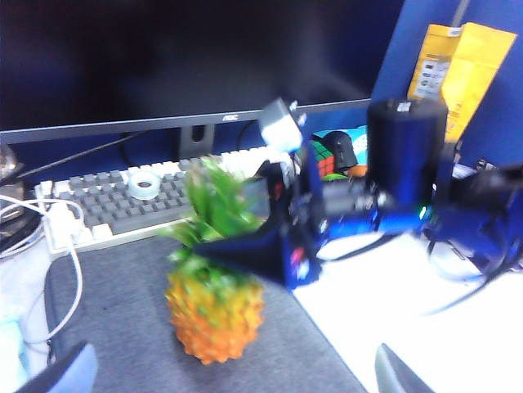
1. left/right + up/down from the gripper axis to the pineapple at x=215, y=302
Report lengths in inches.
left: 1.6 in, down: 6.8 in
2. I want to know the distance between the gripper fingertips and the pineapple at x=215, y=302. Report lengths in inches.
10.1 in
